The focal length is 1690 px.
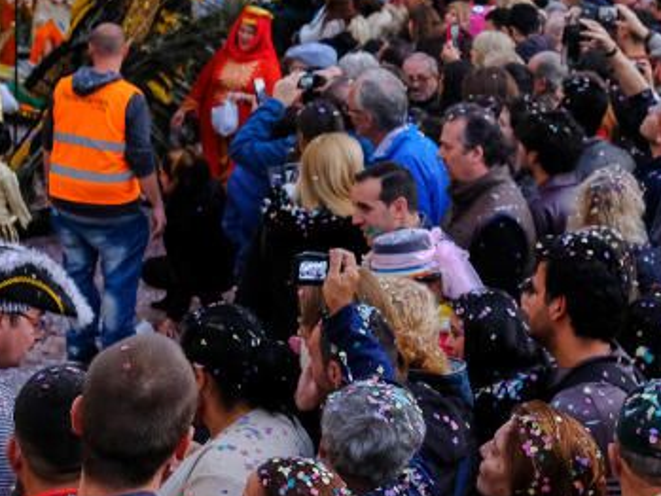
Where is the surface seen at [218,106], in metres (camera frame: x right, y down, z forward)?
(-0.63, -0.80, 9.74)

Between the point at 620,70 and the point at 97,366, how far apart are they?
5.74m

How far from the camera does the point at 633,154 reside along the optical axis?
8.06m

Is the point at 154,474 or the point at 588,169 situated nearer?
the point at 154,474

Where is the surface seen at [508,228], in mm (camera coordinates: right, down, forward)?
(658, -73, 6227)

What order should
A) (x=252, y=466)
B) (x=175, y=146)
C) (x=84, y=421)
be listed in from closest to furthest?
(x=84, y=421) < (x=252, y=466) < (x=175, y=146)

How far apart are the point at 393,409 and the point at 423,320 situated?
0.90 metres

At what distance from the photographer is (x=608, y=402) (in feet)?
14.5

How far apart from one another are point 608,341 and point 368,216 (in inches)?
56.7

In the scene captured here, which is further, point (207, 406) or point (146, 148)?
point (146, 148)

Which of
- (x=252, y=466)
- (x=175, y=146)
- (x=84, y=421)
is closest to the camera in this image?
(x=84, y=421)

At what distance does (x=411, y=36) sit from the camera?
1049cm

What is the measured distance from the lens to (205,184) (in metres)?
8.84

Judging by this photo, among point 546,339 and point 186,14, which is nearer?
point 546,339

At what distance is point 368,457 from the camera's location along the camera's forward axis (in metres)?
3.83

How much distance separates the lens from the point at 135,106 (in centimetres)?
821

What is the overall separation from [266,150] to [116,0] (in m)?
4.09

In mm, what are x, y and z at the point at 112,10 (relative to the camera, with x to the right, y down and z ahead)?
(-1469, -1617, 11704)

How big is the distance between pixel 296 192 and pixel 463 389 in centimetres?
225

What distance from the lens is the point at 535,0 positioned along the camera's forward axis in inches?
504

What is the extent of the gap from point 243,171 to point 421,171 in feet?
4.70

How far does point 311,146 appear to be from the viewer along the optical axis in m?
6.71

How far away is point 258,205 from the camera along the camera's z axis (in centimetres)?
814
